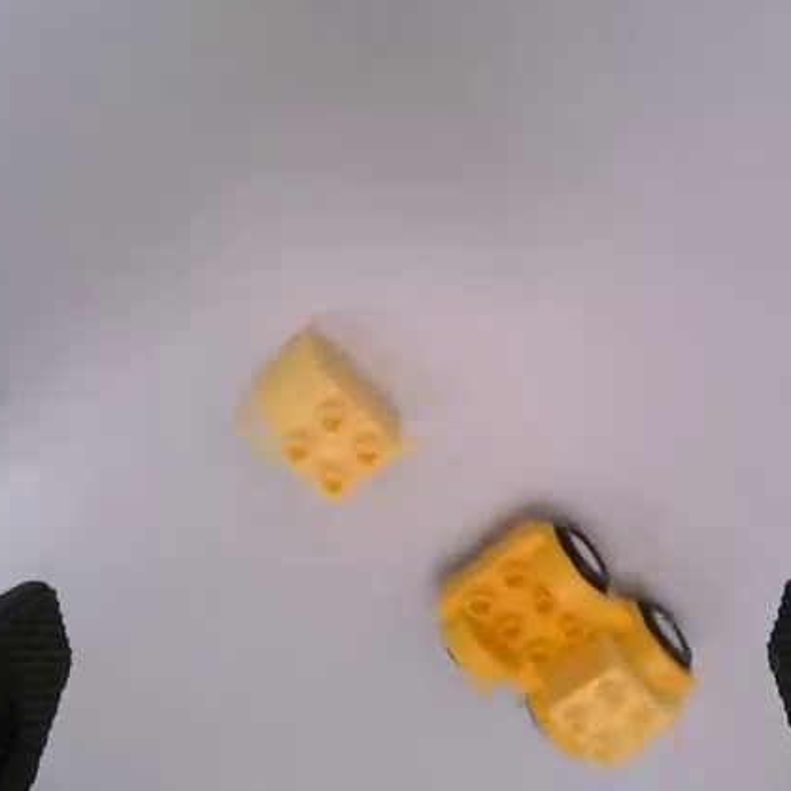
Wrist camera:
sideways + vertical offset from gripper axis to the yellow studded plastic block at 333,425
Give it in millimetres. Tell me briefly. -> You'd move 28 mm left and 52 mm down.
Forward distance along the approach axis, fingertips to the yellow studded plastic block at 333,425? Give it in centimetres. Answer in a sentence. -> Moving straight along its axis, the tool tip reaches the level of the yellow studded plastic block at 333,425 after 13.1 cm.
